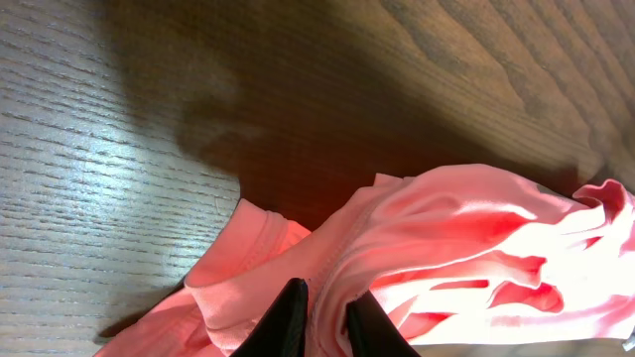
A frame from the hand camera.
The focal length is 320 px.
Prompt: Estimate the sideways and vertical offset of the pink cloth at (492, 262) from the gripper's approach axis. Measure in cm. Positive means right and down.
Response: [11.3, 6.9]

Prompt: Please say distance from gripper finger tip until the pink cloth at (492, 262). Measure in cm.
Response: 16.2

